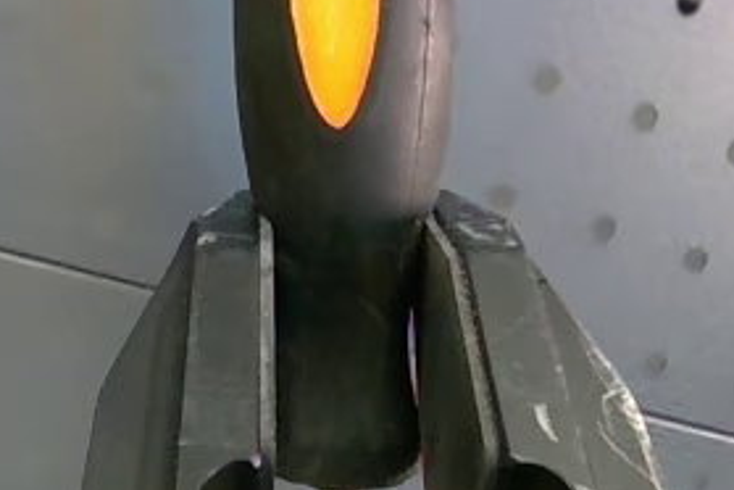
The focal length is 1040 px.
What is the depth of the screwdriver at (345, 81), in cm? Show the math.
True size ~ 2.4 cm
Edges: (239, 82), (452, 80)
Size in the image = sqrt((452 - 239)**2 + (82 - 80)**2) = 213 px
Depth = focal length * true size / size in the image = 1040 * 2.4 / 213 = 11.7 cm
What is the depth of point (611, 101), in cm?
20.9
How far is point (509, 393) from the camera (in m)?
0.087
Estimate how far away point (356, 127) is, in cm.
11.1
